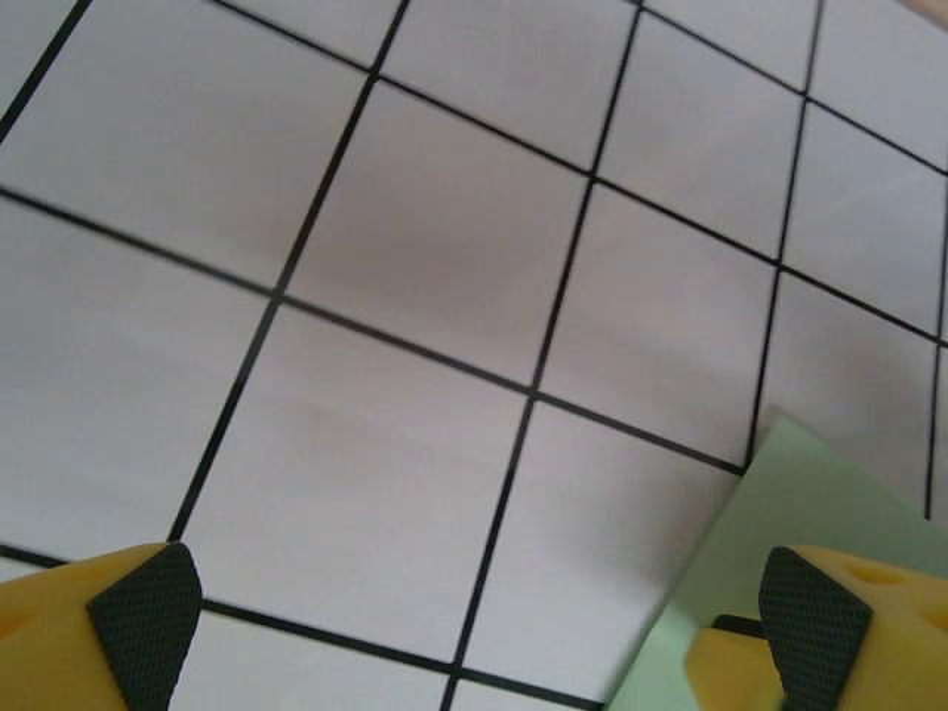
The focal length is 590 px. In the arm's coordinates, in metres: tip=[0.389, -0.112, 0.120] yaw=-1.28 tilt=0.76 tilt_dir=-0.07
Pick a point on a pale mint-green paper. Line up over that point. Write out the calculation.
Pale mint-green paper: pixel (802, 495)
Spot straight below the gripper: (372, 534)
Error right in the image ≈ 0.181 m
Error up in the image ≈ 0.014 m
Image right, in the arm's axes = (cos(yaw), sin(yaw)) = (cos(-1.28), sin(-1.28)) = (0.287, -0.958)
Image up, in the arm's axes = (-sin(yaw), cos(yaw)) = (0.958, 0.287)
Move = error right * image right + error up * image up = 0.181 * (0.287, -0.958) + 0.014 * (0.958, 0.287) = (0.065, -0.169) m
Target = tip + move = (0.389, -0.112) + (0.065, -0.169) = (0.454, -0.281) m
Length of the move = sqrt(0.065^2 + (-0.169)^2) = 0.181 m
Lined up already (within 0.02 m)? 0.181 >= 0.02, so no
